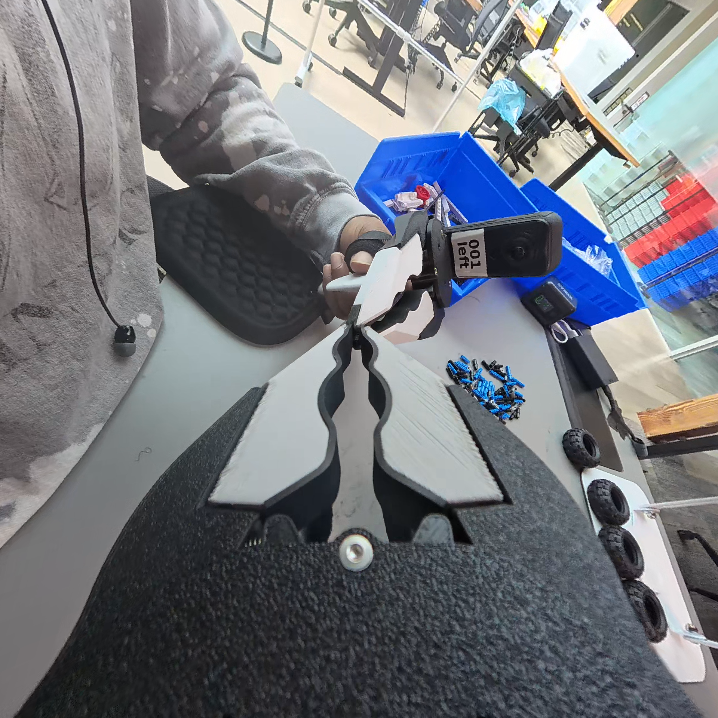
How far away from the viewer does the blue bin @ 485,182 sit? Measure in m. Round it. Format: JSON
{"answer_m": 0.55}
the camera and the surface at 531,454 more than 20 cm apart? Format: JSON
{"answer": false}
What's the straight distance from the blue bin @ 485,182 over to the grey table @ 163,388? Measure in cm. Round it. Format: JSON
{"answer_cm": 61}
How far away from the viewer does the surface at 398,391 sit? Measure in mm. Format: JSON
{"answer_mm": 94}
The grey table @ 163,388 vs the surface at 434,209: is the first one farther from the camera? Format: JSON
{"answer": false}
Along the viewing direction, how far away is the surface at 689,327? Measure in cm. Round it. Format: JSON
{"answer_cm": 388}
